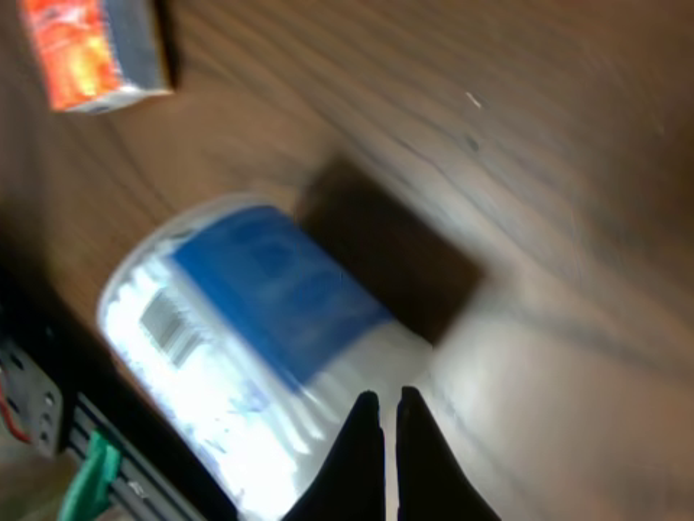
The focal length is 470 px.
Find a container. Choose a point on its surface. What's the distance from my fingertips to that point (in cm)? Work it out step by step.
Where the fingertips would meet: at (380, 431), depth ≈ 9.5 cm
Container: at (252, 337), depth ≈ 13.2 cm
Forward = object depth - fingertip depth = 13.2 - 9.5 = 3.7 cm
Right of the fingertips ≈ -3.6 cm
Down from the fingertips ≈ -1.3 cm
Distance = √(forward² + right² + down²) = √(3.7² + (-3.6)² + (-1.3)²) = 5.3 cm
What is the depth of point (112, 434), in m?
0.269
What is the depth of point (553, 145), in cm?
14.2
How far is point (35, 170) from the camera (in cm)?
27.7
